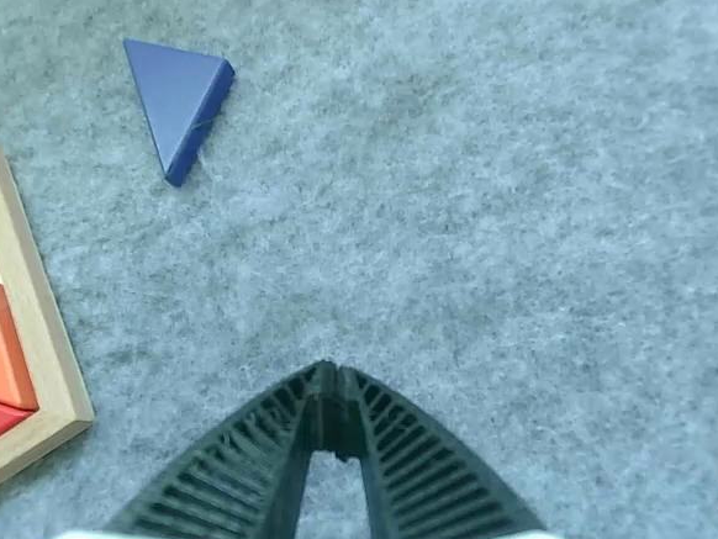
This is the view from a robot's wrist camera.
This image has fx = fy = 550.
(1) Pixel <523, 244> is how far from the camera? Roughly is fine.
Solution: 16 centimeters
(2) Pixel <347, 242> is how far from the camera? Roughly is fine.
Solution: 17 centimeters
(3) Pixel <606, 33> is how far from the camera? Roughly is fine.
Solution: 17 centimeters
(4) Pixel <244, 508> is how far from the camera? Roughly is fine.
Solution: 8 centimeters
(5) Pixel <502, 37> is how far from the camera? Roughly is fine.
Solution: 18 centimeters
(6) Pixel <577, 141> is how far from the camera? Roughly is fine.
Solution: 16 centimeters
